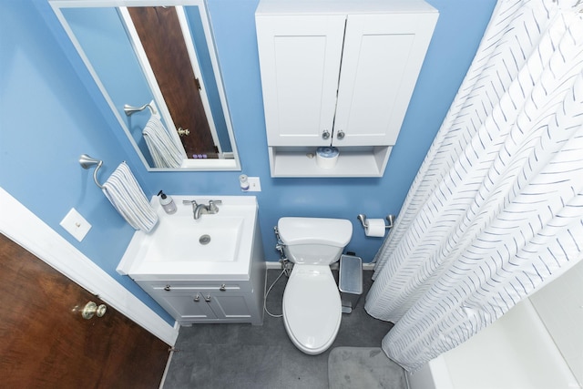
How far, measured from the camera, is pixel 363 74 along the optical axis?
0.91 metres

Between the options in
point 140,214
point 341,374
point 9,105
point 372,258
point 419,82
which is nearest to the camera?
point 9,105

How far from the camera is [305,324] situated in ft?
5.02

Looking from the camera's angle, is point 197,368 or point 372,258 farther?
point 372,258

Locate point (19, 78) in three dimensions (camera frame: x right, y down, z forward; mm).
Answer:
(-859, -366, 826)

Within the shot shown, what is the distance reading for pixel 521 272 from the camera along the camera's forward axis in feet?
2.79

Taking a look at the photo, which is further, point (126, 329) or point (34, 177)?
point (126, 329)

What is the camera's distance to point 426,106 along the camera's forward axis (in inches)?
44.9

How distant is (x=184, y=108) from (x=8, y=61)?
594mm

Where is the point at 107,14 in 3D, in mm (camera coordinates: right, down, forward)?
(-704, -692, 1003)

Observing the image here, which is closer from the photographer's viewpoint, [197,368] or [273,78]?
[273,78]

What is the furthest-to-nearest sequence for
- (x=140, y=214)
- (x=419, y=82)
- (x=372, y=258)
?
(x=372, y=258) > (x=140, y=214) > (x=419, y=82)

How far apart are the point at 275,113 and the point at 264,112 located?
0.24 ft

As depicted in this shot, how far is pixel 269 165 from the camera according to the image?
1.40 metres

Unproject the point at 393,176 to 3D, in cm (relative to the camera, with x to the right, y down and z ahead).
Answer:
(56, -10, 144)

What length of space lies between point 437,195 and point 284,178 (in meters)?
0.76

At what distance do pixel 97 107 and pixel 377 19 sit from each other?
119cm

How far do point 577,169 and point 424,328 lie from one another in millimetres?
1007

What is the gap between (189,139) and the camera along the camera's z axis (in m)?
1.37

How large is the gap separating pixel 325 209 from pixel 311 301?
570 millimetres

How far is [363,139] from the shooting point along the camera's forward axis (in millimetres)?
1120

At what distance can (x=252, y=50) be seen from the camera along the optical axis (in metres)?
1.00

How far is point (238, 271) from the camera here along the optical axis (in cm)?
130
